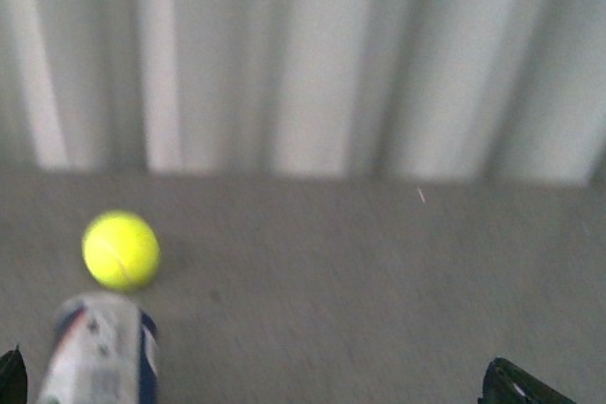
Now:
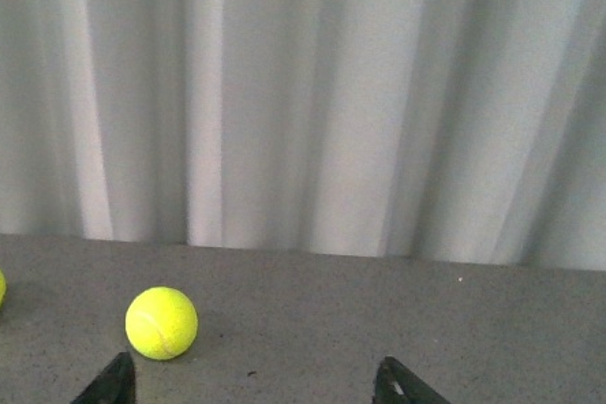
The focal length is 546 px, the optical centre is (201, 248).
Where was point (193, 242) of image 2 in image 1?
[152, 165]
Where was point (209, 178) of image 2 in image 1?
[165, 99]
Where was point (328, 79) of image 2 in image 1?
out of view
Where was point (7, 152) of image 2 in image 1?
out of view
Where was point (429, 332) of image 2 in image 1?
[390, 248]
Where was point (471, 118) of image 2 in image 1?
[434, 27]
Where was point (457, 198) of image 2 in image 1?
[420, 113]
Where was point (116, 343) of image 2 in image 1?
[78, 274]
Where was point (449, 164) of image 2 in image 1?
[412, 77]
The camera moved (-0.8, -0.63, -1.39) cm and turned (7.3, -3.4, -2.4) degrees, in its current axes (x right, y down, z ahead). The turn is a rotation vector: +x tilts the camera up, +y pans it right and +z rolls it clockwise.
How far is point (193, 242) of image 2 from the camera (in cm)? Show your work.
Same point in image 1: (152, 165)
Lens distortion: small
Corrected for the turn = (152, 165) rotated by (-7.3, 3.4, 2.4) degrees = (187, 234)
Disparity in y = 234 − 242 = -8 px, too small to triangulate
Depth by eye ≈ 74.2 cm
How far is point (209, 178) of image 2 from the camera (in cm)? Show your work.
Same point in image 1: (165, 99)
Lens distortion: small
Corrected for the turn = (165, 99) rotated by (-7.3, 3.4, 2.4) degrees = (203, 171)
Disparity in y = 171 − 178 = -7 px, too small to triangulate
Depth by eye ≈ 67.6 cm
